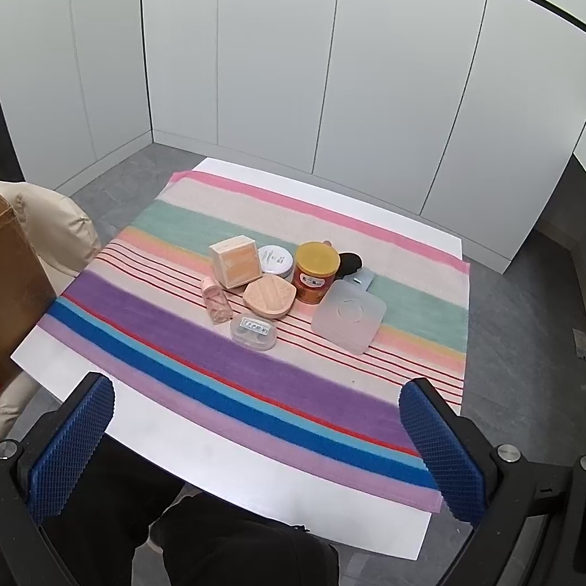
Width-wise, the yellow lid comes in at 6 cm.
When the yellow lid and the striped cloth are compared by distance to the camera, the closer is the striped cloth.
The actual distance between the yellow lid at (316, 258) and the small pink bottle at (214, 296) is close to 14 cm.
